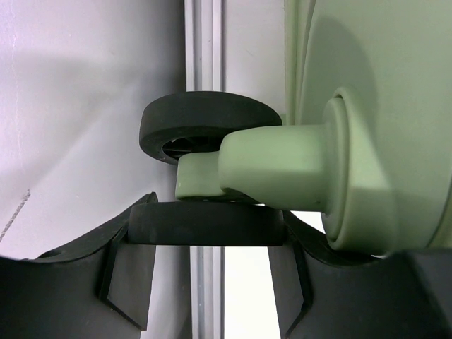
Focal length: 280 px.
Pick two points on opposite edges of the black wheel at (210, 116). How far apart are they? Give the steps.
Real size: about 4.3 cm
Edge pixels: (139, 140), (257, 101)
Apparent size = sqrt((257 - 139)^2 + (140 - 101)^2) = 124 px
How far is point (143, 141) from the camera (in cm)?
9.6
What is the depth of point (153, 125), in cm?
9.1
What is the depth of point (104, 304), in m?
0.063
